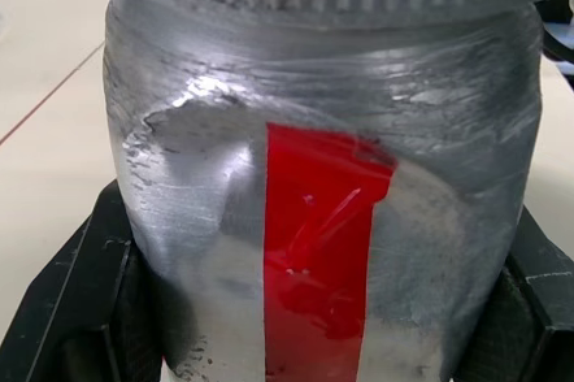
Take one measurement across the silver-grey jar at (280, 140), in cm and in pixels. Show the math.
Actual span ≈ 5.1 cm
Edges: (111, 140), (534, 140)
Span in the image = 534 - 111 = 423 px
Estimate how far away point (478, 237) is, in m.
0.058
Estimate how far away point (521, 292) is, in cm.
6.1
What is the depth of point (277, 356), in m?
0.063
